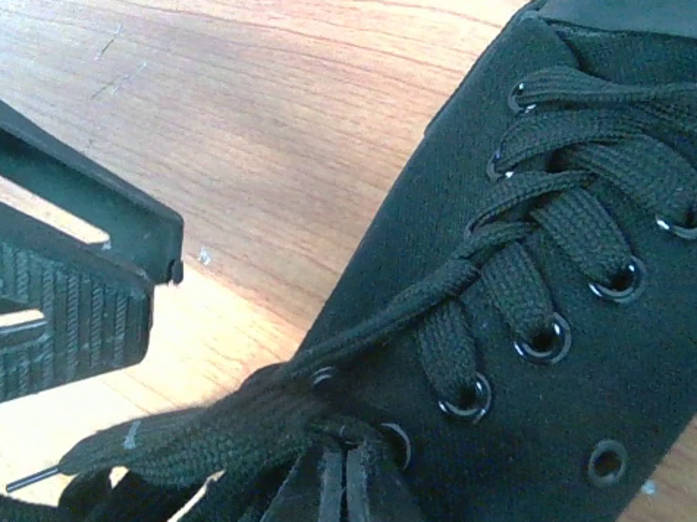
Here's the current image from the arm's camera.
You point straight at the shoe seen at [581, 250] after moving 0.04 metres to the right and 0.03 metres up.
